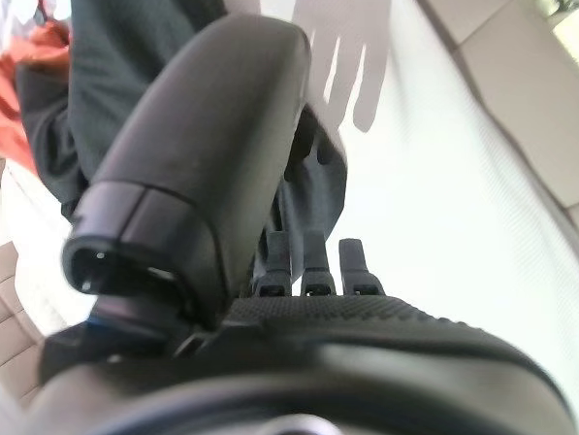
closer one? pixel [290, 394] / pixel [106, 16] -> pixel [290, 394]
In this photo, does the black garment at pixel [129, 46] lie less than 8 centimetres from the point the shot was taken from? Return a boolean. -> false
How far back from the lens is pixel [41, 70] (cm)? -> about 28 centimetres
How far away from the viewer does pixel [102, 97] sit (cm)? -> about 21 centimetres
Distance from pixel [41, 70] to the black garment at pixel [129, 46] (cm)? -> about 17 centimetres
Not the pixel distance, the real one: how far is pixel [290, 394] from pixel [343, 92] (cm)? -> about 31 centimetres
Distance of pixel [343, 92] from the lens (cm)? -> about 31 centimetres
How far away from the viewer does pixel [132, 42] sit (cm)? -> about 19 centimetres
